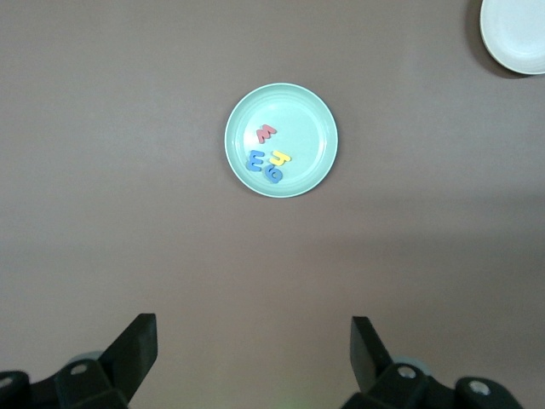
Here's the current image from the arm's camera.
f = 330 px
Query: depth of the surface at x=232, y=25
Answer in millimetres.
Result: 581mm
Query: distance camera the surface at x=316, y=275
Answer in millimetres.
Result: 645mm
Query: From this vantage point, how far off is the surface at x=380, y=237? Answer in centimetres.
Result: 63.3cm
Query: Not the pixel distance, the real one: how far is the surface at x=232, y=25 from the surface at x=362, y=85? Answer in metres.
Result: 0.256m
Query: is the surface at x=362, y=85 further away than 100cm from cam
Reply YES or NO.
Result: NO
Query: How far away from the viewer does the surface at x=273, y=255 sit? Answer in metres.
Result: 0.639m
